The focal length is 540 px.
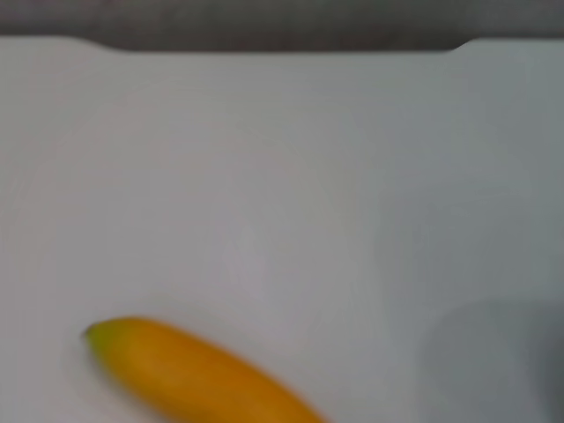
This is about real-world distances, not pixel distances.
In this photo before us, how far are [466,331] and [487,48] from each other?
35.2cm

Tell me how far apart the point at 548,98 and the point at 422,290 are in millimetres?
281

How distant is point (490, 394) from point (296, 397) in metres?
0.116

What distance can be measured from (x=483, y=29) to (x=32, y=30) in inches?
16.82

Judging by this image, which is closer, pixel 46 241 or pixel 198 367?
pixel 198 367

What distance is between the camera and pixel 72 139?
388 millimetres

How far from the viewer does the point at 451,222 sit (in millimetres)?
376

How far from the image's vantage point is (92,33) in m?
0.480

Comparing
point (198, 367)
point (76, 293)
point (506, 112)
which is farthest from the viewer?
point (506, 112)

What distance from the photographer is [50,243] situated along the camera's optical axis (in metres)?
0.323

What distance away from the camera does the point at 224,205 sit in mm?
362

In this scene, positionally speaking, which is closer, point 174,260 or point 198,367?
point 198,367

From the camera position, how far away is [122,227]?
338 mm

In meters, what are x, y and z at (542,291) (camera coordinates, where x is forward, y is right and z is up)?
(0.344, 0.169, -0.049)

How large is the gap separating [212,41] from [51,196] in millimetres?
232

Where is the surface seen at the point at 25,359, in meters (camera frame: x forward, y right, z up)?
(0.273, -0.126, -0.074)

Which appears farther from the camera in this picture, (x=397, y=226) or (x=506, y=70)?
(x=506, y=70)

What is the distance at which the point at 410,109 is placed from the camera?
1.524 ft

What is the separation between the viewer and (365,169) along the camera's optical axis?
404 millimetres

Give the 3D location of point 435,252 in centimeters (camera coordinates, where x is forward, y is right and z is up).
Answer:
(35.5, 10.5, -2.5)

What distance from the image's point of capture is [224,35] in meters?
0.501

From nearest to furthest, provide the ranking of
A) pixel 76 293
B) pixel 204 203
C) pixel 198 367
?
pixel 198 367 → pixel 76 293 → pixel 204 203

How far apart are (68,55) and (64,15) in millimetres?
36
